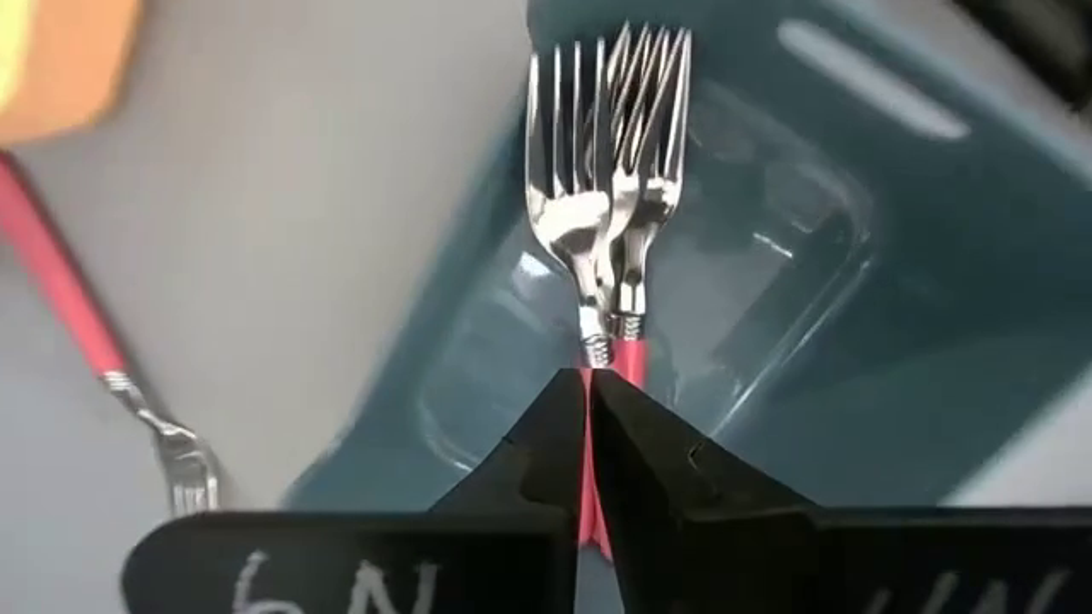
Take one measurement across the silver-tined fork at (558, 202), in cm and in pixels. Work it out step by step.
Actual size ~ 2.6 cm
Opposite edges: (528, 202), (609, 202)
Size in pixels = 609 - 528 = 81 px
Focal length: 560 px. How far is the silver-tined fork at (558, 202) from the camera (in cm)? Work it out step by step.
Depth = focal length * actual size / size in pixels = 560 * 2.6 / 81 = 18.0 cm
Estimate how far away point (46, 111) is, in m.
0.177
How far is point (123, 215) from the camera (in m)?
0.224
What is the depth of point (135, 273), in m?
0.231
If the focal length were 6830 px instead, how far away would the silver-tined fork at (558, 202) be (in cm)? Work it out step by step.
Depth = focal length * actual size / size in pixels = 6830 * 2.6 / 81 = 219.2 cm
